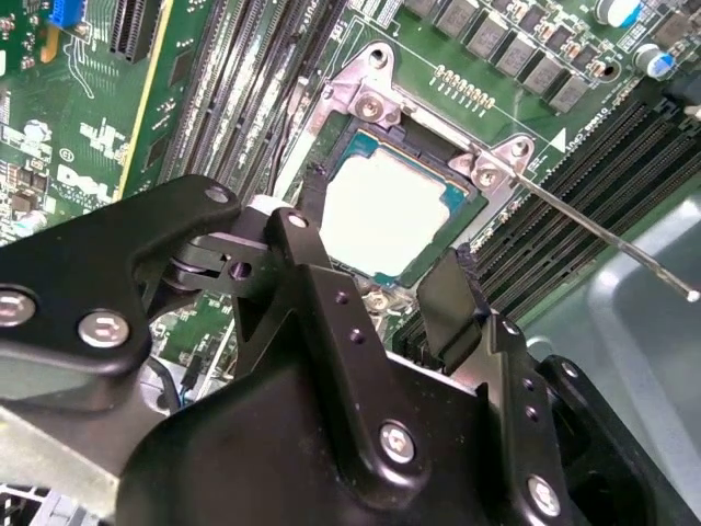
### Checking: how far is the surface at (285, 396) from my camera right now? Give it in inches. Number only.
2.6

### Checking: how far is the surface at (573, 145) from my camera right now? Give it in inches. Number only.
5.7

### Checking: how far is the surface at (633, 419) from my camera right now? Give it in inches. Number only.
5.5

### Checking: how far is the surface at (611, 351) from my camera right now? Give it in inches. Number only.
6.2

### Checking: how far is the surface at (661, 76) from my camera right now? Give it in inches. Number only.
4.8

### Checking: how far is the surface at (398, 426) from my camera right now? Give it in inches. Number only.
2.5

